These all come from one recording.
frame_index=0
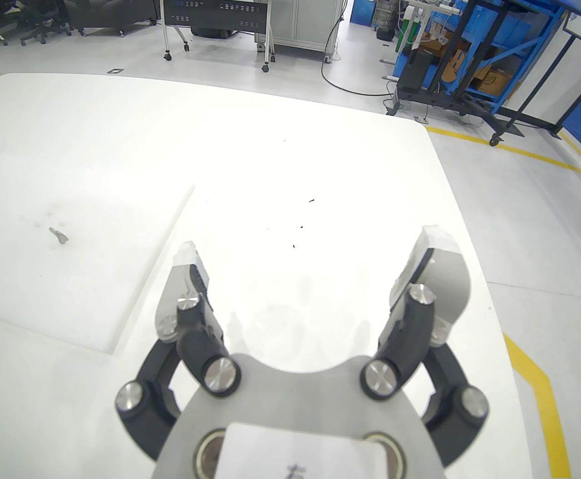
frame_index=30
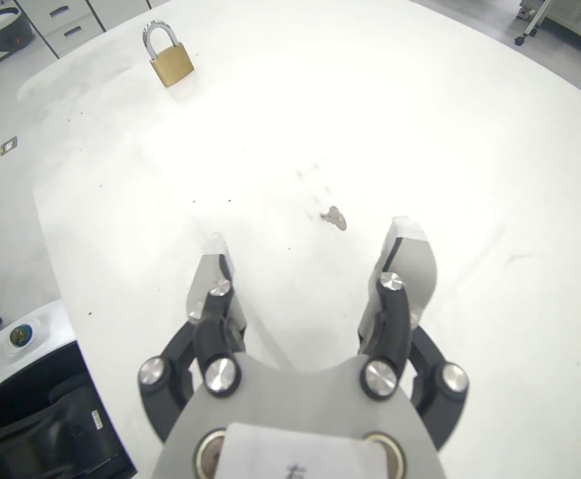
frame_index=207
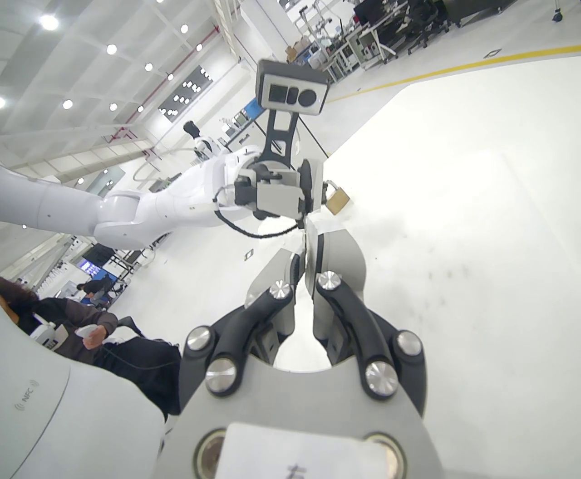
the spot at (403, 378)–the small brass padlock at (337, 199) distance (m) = 0.37
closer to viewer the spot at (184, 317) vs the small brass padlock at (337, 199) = small brass padlock at (337, 199)
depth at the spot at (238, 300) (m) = 2.10
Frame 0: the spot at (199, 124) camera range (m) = 0.36
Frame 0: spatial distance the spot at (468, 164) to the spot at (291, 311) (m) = 2.07
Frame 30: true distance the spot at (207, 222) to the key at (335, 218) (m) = 0.11
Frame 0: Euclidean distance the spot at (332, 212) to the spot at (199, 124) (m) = 0.28
